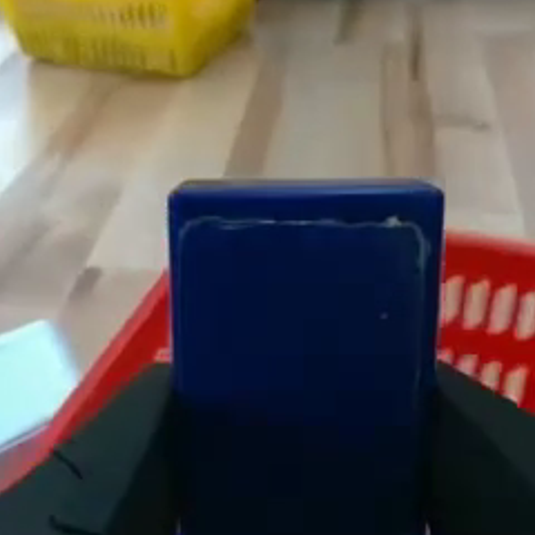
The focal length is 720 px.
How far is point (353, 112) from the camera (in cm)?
38.0
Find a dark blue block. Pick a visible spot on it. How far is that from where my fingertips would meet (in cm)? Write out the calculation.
Where the fingertips would meet: pixel (305, 389), depth ≈ 11.0 cm
Dark blue block: pixel (304, 257), depth ≈ 8.8 cm
Ahead = object depth − fingertip depth = 8.8 − 11.0 = -2.2 cm
Right of the fingertips ≈ -0.2 cm
Down from the fingertips ≈ -2.0 cm
Straight-line distance = √(ahead² + right² + down²) = √((-2.2)² + (-0.2)² + (-2.0)²) = 3.0 cm
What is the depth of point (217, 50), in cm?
45.0
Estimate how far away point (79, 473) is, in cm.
7.0
